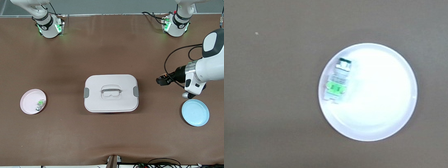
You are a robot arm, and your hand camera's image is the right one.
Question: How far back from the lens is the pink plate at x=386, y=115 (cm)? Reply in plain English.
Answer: Measured from the camera, the pink plate at x=386, y=115 is 61.7 cm away.

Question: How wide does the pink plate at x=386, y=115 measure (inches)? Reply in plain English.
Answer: For the pink plate at x=386, y=115, the width is 7.4 in.

